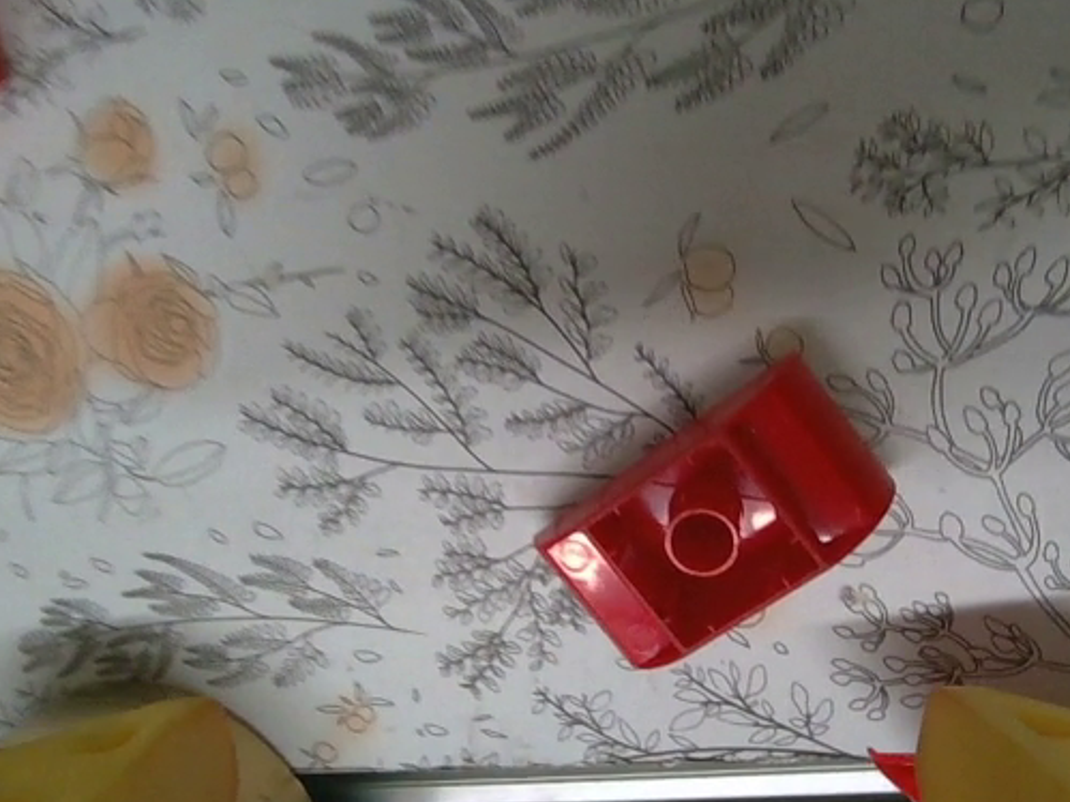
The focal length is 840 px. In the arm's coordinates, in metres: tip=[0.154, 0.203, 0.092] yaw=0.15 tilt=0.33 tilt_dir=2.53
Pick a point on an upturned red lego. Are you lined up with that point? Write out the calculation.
Upturned red lego: at (717, 515)
Where the gripper would land: (653, 548)
Error right in the picture ≈ 0.011 m
Error up in the picture ≈ 0.007 m
Picture right, in the arm's axes = (cos(yaw), sin(yaw)) = (cos(0.15), sin(0.15)) = (0.989, 0.149)
Picture up, in the arm's axes = (-sin(yaw), cos(yaw)) = (-0.149, 0.989)
Move = error right * picture right + error up * picture up = 0.011 * (0.989, 0.149) + 0.007 * (-0.149, 0.989) = (0.010, 0.009) m
Target = tip + move = (0.154, 0.203) + (0.010, 0.009) = (0.164, 0.212) m
Distance to move = sqrt(0.010^2 + 0.009^2) = 0.013 m
Lined up (within 0.02 m)? 0.013 < 0.02, so yes
